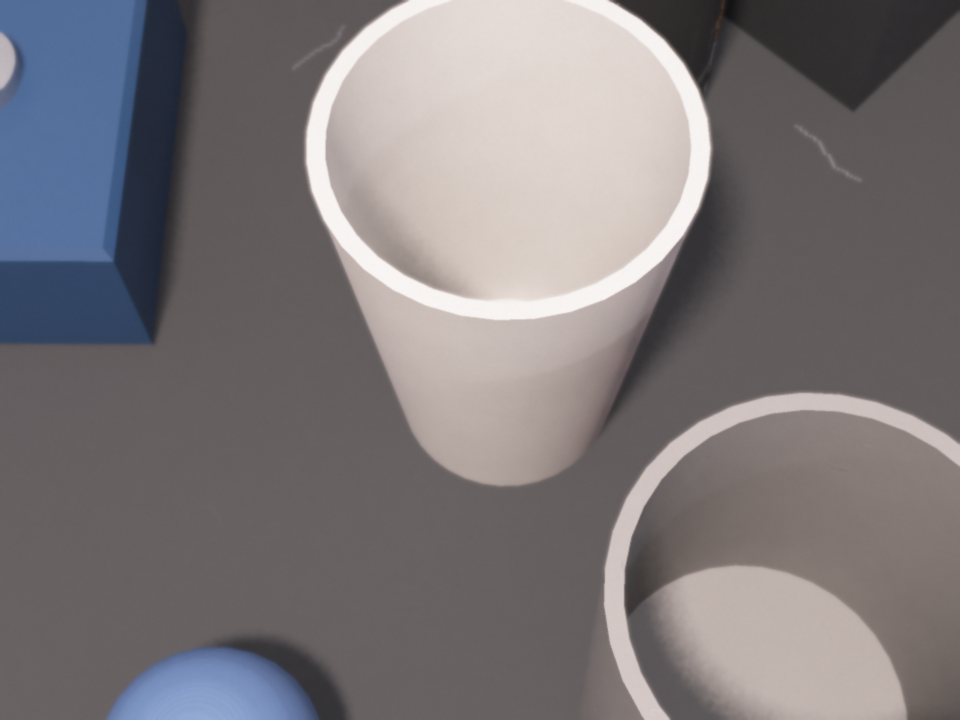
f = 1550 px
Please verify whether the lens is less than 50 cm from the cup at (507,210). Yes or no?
yes
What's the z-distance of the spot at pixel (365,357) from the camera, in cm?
Estimated at 35.0 cm.
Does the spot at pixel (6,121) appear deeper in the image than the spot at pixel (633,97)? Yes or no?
yes
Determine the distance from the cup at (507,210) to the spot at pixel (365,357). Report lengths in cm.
They're about 5.2 cm apart.
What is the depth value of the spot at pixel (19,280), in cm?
The camera is 32.3 cm from the spot at pixel (19,280).
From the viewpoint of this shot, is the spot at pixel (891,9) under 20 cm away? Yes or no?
no
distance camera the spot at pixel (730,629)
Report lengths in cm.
31.8 cm from the camera.
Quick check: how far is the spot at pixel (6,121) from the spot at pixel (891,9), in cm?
That's roughly 19.3 cm.
